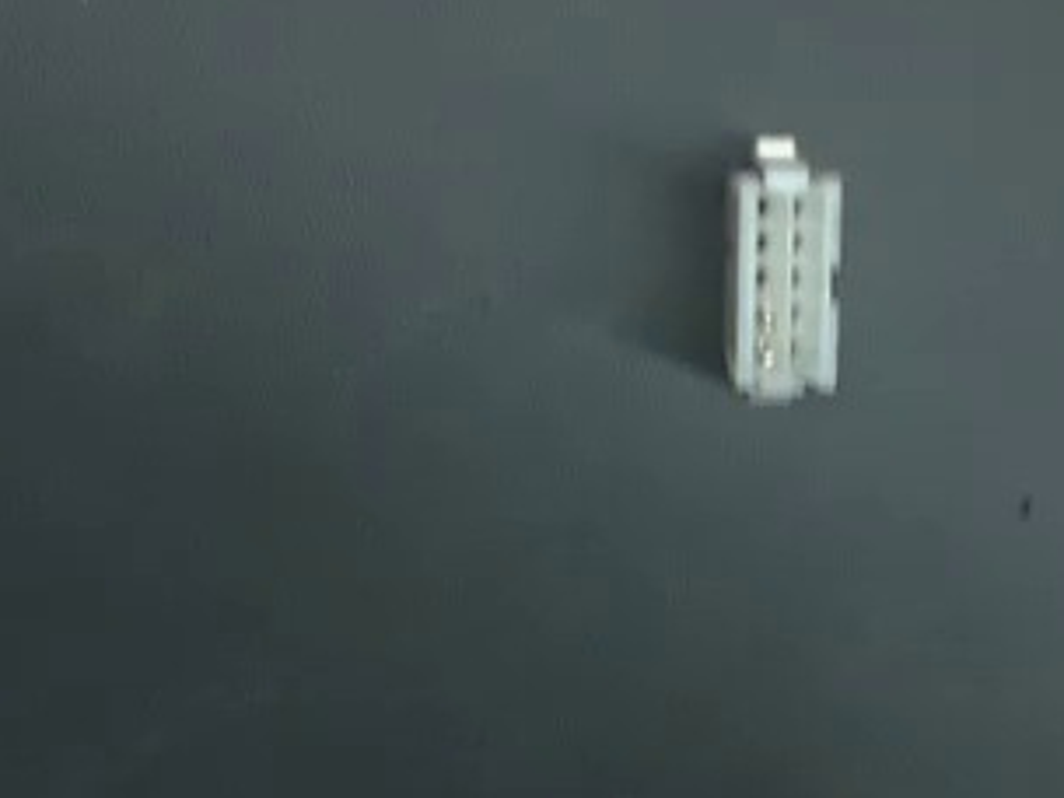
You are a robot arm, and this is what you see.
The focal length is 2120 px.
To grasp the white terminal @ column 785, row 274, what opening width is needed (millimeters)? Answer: ~13 mm.
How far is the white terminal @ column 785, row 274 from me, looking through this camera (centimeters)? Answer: ~25 cm.
